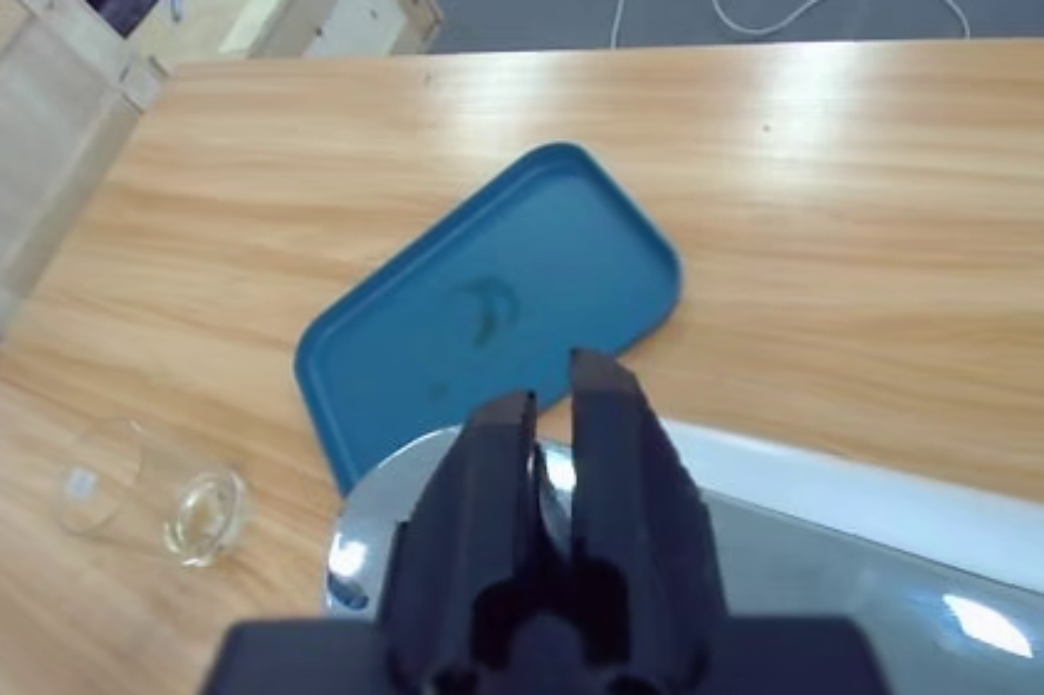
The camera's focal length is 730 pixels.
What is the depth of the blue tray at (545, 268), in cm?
43.1
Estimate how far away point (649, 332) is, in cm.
38.6
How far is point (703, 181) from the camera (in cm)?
40.9
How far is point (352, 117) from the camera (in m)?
0.565
